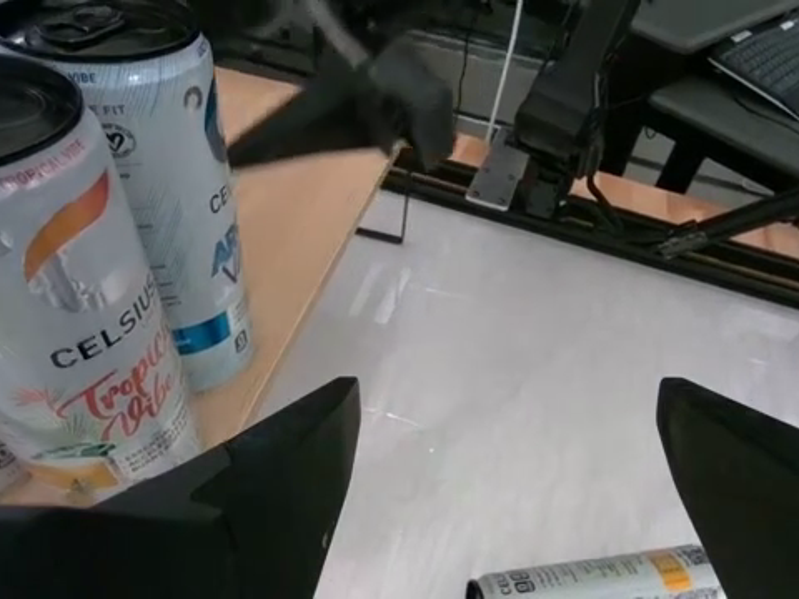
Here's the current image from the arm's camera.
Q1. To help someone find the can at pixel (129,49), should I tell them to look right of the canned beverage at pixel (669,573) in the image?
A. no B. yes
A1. A

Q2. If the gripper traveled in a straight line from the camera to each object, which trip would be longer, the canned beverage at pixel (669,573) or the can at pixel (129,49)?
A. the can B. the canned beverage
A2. B

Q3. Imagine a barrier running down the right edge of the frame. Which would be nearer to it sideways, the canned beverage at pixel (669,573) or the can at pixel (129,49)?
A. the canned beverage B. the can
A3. A

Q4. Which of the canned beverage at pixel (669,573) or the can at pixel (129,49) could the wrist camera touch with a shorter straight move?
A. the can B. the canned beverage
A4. A

